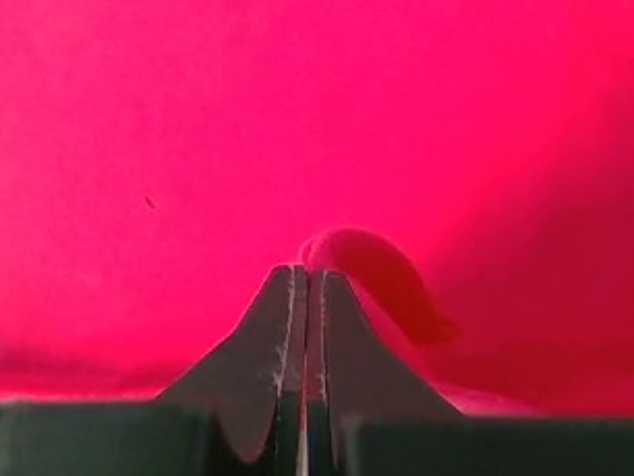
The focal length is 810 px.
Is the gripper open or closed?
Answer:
The gripper is closed, or very nearly so.
How far is the red cloth at <342, 1> away from the spot at <328, 65>? Answer in a sentence.
Answer:
Going straight from the red cloth at <342, 1> to the spot at <328, 65> covers 1.2 in.
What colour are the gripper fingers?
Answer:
The gripper fingers are dark grey.
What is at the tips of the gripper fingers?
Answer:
A raised fold of the bright pinkish-red material is at the fingertips.
